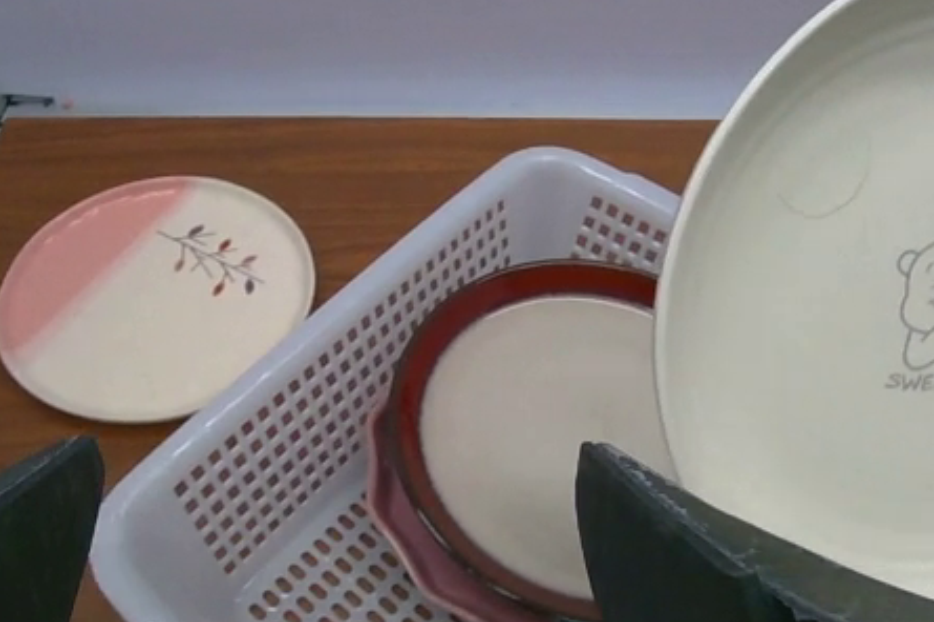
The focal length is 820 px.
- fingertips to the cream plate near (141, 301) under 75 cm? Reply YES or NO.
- YES
